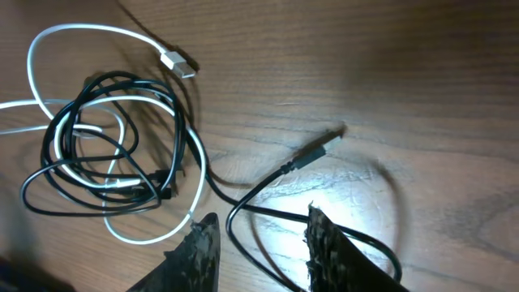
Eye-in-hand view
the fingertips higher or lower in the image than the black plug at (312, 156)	Lower
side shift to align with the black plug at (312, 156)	Right by 37 millimeters
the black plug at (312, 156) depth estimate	176 millimeters
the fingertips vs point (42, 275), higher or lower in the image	Higher
